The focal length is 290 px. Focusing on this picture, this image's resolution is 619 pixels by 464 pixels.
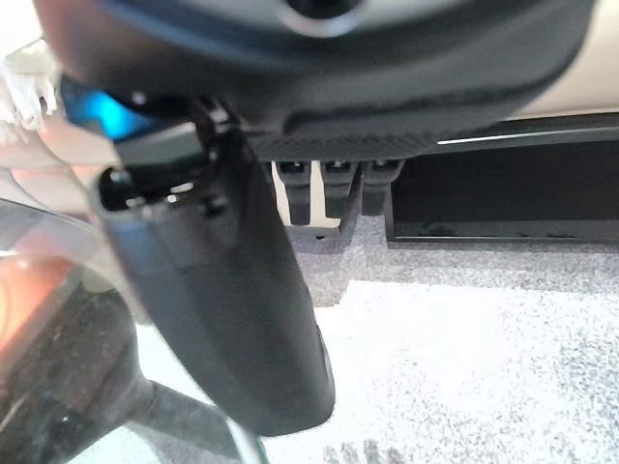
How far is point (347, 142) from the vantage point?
2.72 inches

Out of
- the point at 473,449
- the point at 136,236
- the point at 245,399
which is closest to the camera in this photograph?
the point at 136,236

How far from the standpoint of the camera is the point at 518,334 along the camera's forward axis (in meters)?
0.399

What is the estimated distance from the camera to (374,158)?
0.079m

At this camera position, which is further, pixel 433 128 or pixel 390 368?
pixel 390 368

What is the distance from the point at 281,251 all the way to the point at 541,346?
466 millimetres

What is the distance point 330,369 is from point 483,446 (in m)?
0.369

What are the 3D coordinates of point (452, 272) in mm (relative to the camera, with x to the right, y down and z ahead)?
(241, 54, 489)

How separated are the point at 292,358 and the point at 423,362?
404mm

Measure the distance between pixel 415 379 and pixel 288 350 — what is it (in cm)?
39.9

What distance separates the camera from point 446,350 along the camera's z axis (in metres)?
0.413

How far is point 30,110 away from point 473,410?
2.235 feet

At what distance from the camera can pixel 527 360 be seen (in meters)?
0.377

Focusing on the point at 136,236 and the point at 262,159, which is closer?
the point at 136,236

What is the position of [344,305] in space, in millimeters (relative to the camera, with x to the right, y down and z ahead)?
(63, 115, 506)

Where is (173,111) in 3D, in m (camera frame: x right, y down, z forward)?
(-0.023, -0.022, 0.050)

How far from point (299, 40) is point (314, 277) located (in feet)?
1.747

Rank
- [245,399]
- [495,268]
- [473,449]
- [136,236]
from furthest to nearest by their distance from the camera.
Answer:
[495,268]
[473,449]
[245,399]
[136,236]

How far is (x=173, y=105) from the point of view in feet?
0.166

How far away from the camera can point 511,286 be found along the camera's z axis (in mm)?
444

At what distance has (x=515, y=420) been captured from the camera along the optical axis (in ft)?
1.123

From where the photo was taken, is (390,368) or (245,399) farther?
(390,368)

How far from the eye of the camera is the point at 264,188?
0.063 m
